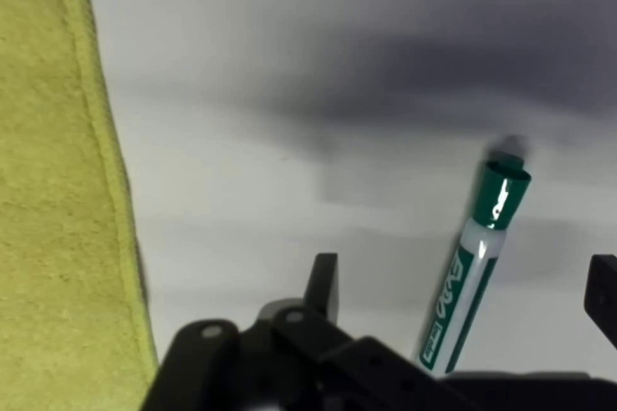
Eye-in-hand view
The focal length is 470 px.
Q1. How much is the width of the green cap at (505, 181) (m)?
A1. Approximately 0.017 m.

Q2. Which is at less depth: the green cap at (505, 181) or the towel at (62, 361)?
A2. The green cap is nearer the lens.

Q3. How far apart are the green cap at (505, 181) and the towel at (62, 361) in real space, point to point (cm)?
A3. About 20.7 cm.

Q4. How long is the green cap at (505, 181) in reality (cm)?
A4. About 3.1 cm.

